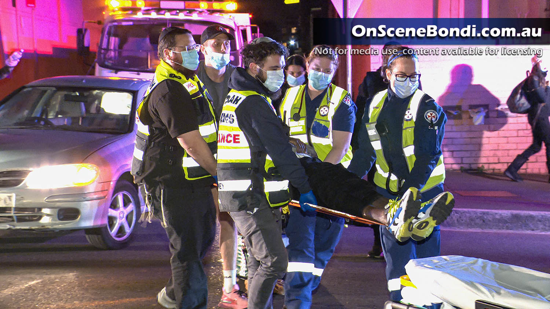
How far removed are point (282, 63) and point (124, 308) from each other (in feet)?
8.43

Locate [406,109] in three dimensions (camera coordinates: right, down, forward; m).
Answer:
(0.83, -0.28, 7.34)

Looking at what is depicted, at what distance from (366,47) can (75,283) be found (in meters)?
12.4

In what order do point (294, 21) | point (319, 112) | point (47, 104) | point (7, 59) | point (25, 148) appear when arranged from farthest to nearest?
point (294, 21) > point (7, 59) > point (47, 104) > point (25, 148) > point (319, 112)

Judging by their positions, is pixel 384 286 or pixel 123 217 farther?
pixel 123 217

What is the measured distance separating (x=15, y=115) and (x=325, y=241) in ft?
18.4

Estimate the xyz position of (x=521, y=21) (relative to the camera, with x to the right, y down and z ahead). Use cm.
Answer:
(427, -231, 2008)

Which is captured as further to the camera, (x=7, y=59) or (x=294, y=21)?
(x=294, y=21)

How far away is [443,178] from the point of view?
7.37 metres

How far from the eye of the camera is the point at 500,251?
38.7 feet

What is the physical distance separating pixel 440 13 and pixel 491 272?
16.0 metres

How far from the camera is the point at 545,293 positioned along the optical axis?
4430 millimetres

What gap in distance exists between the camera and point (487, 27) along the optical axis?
20.1 metres

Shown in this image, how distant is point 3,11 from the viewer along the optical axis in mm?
22406

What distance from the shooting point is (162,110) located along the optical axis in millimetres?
6980

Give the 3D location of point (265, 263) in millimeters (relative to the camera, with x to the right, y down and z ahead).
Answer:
(-54, 627, 6668)

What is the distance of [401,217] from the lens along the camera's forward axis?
5484 millimetres

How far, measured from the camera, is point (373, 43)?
21.2 metres

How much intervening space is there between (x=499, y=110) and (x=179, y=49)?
13034mm

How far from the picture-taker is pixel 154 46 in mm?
18016

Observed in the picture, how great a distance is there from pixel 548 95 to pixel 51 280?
1040 cm

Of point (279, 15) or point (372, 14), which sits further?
point (279, 15)

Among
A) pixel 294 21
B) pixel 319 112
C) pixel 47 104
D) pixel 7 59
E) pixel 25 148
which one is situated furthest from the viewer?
pixel 294 21
